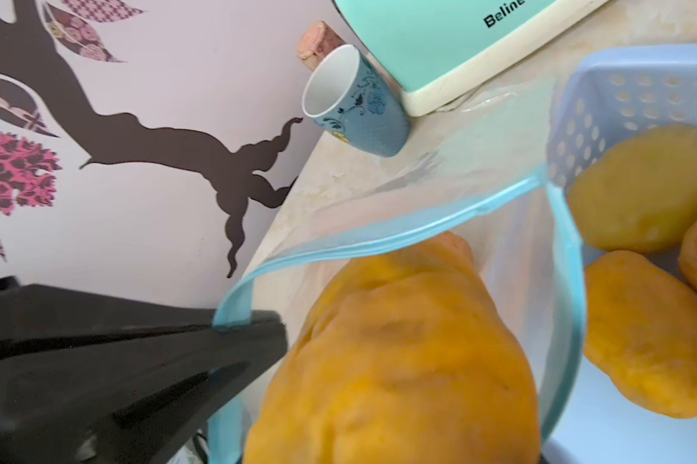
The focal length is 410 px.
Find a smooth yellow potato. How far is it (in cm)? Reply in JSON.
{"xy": [390, 456], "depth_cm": 6.4}
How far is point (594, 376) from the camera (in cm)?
26.3
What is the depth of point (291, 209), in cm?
56.9
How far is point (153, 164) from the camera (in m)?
0.531
